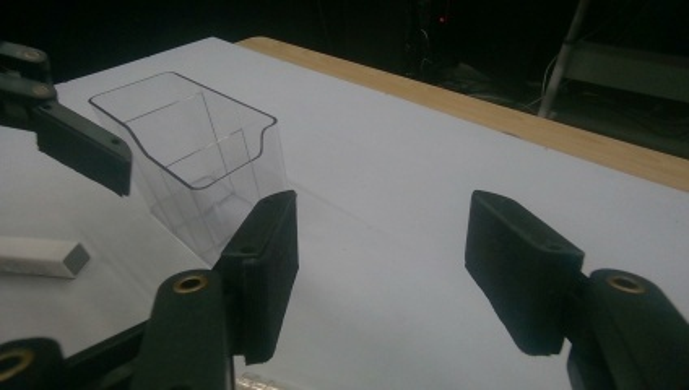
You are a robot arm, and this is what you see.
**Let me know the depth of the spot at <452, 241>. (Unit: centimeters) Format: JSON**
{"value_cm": 26.7}

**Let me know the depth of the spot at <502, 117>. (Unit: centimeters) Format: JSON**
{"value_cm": 44.3}

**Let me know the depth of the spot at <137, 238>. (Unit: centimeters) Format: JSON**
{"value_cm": 27.6}

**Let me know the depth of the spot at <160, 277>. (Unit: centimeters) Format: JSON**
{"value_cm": 24.8}

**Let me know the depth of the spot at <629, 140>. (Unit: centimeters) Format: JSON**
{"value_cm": 157.8}

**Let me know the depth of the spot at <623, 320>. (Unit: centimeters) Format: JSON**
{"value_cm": 5.4}

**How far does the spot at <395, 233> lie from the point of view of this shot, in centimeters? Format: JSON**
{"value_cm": 27.4}

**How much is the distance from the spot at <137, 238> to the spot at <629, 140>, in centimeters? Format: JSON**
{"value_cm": 196.6}

